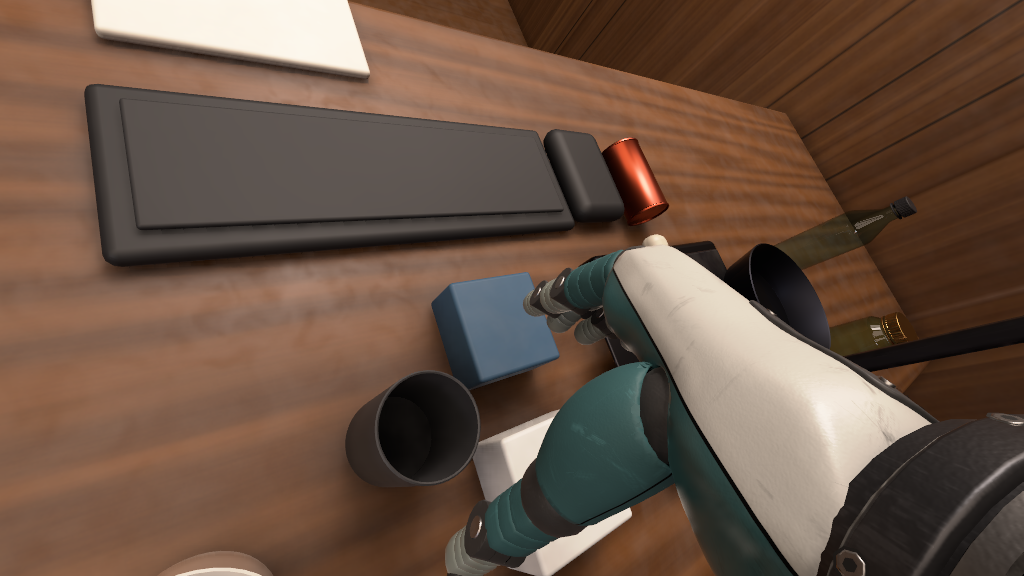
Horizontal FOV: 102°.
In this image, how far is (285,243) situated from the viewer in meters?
0.335

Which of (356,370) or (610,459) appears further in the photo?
(356,370)

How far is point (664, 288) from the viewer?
0.109 metres

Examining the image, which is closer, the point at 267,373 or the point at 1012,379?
the point at 267,373

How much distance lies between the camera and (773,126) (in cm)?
113.1

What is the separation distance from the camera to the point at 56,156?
0.294 m

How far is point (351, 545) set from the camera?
11.59 inches

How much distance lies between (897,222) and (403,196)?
4.223ft

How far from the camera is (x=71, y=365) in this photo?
0.844 ft

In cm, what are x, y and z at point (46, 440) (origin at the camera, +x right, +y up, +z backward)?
(-26.8, -8.8, -24.0)

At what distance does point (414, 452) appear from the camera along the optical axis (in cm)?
33.8

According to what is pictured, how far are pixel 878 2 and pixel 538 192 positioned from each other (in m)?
1.198

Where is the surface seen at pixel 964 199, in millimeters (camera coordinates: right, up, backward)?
(1056, 207, -975)

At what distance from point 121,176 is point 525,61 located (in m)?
0.529

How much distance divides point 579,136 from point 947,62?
104.4 centimetres

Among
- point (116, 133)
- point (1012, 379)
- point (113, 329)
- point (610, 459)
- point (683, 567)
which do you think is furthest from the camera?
point (1012, 379)

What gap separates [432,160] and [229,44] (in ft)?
0.671

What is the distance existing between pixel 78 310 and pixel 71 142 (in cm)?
13.0

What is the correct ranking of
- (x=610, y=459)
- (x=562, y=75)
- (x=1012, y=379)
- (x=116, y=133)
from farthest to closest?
1. (x=1012, y=379)
2. (x=562, y=75)
3. (x=116, y=133)
4. (x=610, y=459)

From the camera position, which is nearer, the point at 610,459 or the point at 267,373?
the point at 610,459

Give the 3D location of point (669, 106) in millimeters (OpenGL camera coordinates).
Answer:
(318, 366, -842)

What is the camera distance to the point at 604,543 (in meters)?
0.395

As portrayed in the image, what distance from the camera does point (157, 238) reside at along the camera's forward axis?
290 millimetres
